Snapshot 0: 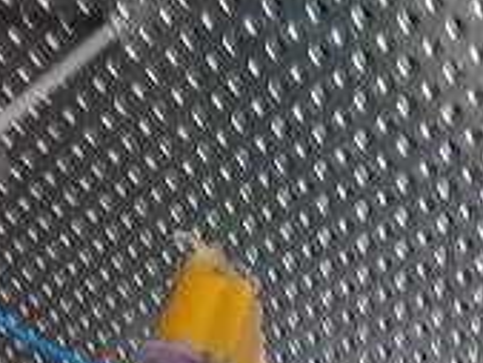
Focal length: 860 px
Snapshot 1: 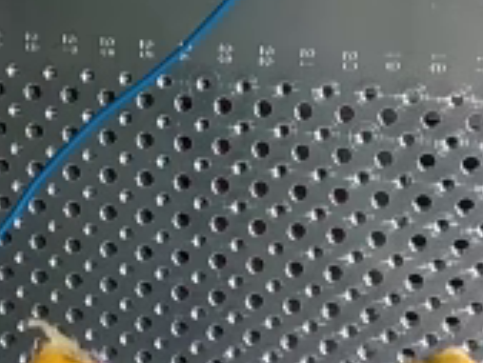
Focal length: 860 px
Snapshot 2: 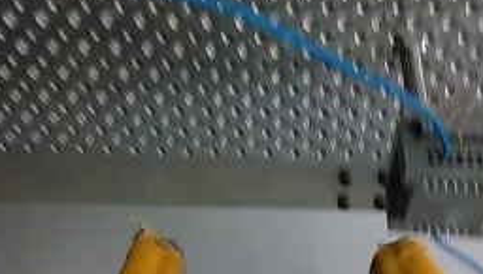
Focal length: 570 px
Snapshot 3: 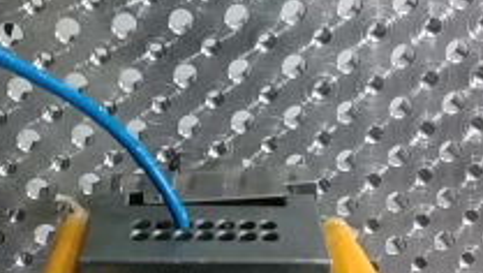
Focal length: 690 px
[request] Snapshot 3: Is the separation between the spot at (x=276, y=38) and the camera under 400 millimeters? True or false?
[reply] true
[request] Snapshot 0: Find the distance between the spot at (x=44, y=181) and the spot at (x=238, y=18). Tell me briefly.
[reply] 160 millimeters or so.
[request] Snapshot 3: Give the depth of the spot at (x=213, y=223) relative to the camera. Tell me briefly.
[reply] It's about 122 millimeters away.
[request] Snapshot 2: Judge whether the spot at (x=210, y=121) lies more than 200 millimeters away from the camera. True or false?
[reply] true
